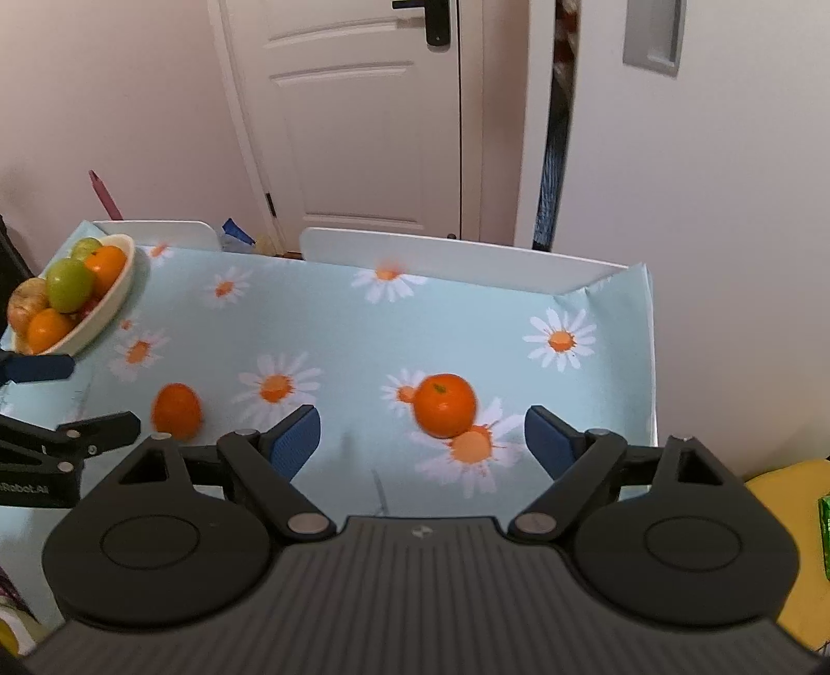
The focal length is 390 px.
Who is nearer to the camera, the bright orange @ (105, 261) or the small orange fruit @ (445, 404)?
small orange fruit
Let me know whether the small orange fruit @ (445, 404) exceeds 0.06 metres in width.
no
What's the distance from my viewpoint to the bowl? Answer in meters. A rough figure will do.
0.29
